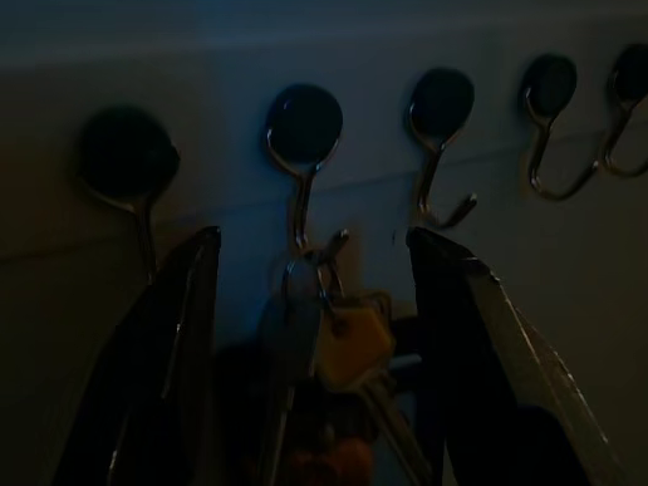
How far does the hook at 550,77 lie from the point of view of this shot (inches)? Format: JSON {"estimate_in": 6.1}
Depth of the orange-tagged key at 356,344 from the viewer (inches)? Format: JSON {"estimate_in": 4.9}
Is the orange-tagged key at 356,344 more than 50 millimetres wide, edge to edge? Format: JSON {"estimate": false}
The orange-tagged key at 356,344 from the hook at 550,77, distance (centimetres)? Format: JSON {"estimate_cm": 10.1}
